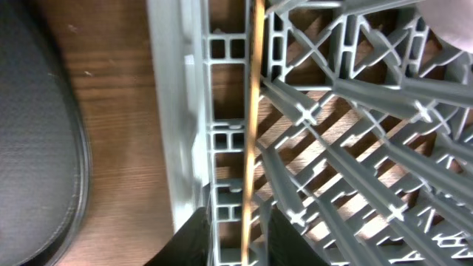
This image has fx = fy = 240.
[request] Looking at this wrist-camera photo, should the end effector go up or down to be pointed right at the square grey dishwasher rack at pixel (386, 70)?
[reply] up
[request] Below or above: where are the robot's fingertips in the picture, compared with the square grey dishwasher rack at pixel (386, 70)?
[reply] below
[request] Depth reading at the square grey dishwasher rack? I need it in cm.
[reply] 19 cm
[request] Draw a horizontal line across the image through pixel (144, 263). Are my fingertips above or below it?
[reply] above
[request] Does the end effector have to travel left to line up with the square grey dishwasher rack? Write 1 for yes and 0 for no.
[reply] 0
